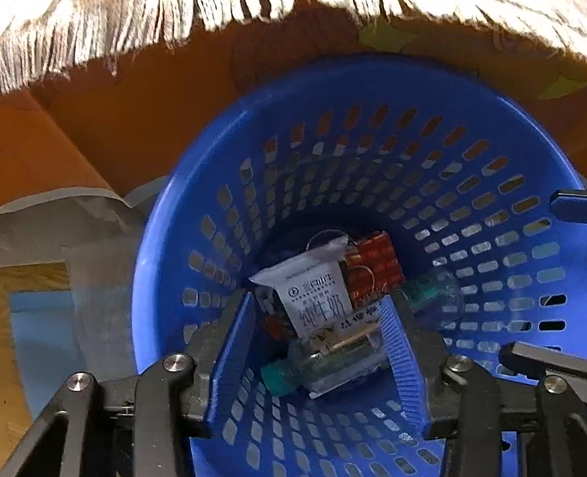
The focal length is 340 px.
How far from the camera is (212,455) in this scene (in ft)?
0.365

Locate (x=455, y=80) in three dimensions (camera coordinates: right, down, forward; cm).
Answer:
(8.4, -8.2, 14.8)

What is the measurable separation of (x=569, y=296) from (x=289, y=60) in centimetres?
21.6

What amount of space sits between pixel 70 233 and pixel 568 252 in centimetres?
47.7

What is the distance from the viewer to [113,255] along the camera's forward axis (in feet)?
1.129

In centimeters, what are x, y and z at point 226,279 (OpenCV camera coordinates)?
(-5.0, 3.0, 24.7)

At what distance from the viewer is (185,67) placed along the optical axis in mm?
106

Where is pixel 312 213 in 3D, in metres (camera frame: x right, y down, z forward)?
(0.019, -0.025, 0.332)

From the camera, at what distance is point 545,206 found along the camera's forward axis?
0.570 ft

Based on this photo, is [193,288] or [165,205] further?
[193,288]

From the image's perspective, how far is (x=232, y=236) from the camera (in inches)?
8.76

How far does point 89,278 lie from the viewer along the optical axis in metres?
0.341

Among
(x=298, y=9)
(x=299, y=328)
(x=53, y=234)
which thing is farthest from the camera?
(x=53, y=234)

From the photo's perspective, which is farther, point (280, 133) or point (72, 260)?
point (72, 260)

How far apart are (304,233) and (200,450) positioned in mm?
258

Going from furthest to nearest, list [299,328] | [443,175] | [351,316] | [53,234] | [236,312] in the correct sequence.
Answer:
[53,234], [299,328], [351,316], [443,175], [236,312]

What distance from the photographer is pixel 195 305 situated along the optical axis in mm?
164

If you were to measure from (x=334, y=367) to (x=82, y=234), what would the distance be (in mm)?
313

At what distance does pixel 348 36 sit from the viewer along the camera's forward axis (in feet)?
0.352

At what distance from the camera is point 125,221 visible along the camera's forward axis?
346mm

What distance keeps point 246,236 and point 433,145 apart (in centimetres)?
15.3

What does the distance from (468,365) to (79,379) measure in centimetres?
9.9

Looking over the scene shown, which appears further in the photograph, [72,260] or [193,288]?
[72,260]
